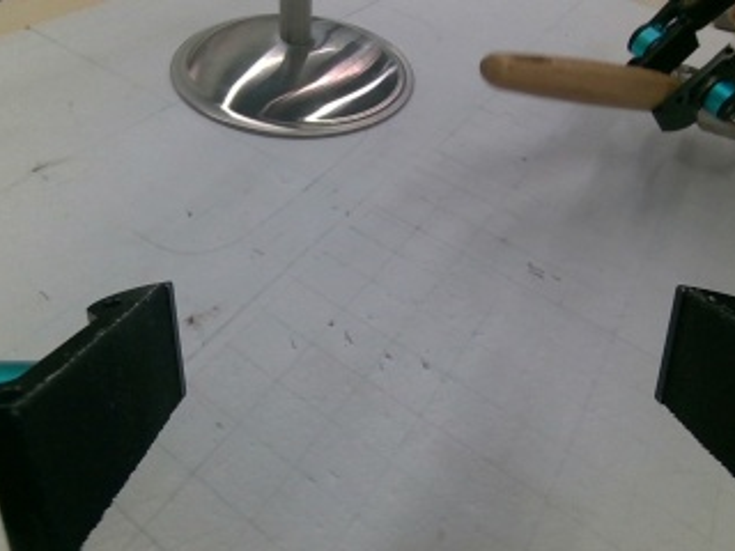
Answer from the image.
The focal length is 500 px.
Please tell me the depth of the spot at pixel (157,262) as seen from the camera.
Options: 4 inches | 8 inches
8 inches
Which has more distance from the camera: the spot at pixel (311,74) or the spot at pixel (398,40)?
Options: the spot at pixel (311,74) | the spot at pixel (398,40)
the spot at pixel (398,40)
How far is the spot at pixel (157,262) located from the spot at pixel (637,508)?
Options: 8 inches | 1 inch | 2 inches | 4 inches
8 inches
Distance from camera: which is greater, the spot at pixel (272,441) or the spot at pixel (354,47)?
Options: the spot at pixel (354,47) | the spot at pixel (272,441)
the spot at pixel (354,47)
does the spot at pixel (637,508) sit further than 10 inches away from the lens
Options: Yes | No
No
